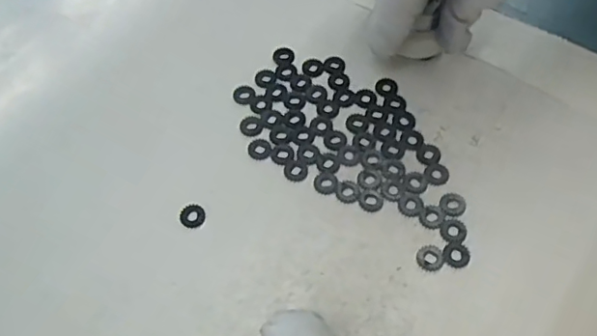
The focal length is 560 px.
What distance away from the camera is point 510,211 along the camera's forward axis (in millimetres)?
234

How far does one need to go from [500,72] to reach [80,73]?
0.21 meters

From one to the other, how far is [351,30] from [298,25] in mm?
28

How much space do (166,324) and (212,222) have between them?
0.05m

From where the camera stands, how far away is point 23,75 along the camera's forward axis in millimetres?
280

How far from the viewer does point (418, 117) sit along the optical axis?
26.3 centimetres

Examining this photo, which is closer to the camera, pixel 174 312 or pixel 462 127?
pixel 174 312

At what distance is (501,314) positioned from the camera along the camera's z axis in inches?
8.41

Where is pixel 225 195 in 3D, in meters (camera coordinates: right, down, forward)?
(-0.032, 0.012, 0.246)

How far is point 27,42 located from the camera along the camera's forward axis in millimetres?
293

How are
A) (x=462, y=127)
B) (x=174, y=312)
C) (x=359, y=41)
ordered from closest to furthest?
1. (x=174, y=312)
2. (x=462, y=127)
3. (x=359, y=41)

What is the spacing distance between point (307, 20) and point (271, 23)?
19mm

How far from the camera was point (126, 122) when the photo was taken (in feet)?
0.86

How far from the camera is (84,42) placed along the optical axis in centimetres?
29.3

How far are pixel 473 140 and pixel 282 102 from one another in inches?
3.56

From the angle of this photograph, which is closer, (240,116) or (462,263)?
(462,263)

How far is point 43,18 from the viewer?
0.30 m

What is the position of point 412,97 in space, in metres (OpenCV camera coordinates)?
(0.054, -0.034, 0.268)

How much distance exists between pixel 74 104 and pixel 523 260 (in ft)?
0.70

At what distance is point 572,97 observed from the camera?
0.27 m

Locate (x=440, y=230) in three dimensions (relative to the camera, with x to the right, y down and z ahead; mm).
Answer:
(59, 26, 232)

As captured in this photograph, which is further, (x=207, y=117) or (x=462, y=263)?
(x=207, y=117)

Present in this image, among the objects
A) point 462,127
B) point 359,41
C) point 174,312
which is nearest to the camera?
point 174,312
